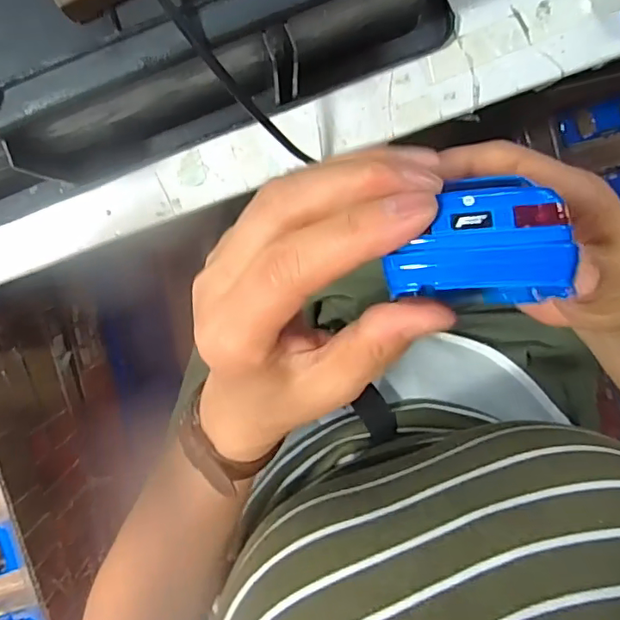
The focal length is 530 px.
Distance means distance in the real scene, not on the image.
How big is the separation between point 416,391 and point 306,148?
20.9 cm

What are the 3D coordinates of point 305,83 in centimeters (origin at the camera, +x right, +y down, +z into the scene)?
(-0.3, -12.0, 26.8)

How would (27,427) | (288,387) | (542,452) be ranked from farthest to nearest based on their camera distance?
(27,427)
(542,452)
(288,387)

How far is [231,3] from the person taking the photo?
0.649ft

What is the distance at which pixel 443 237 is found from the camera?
5.68 inches

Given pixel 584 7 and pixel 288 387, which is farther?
pixel 584 7

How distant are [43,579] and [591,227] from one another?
0.518m

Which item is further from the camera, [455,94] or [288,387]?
[455,94]

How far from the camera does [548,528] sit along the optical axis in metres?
0.240

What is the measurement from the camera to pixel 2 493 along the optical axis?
0.472 metres

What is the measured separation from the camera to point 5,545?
48.4 cm

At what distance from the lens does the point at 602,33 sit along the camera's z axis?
0.962 feet

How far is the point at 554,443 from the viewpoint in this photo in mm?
280

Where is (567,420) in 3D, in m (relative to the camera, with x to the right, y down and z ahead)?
(0.184, 0.075, 0.434)

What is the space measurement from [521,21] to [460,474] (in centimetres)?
23.9

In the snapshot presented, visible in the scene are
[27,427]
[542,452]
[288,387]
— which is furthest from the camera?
[27,427]

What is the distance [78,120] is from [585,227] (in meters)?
0.218

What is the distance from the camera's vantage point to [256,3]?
0.198 metres

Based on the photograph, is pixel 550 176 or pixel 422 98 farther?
pixel 422 98

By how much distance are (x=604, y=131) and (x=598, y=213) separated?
544mm

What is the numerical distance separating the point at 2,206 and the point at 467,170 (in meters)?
0.255

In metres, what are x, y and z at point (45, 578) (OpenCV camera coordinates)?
(-0.240, 0.236, 0.493)

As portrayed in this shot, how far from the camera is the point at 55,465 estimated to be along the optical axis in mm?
561
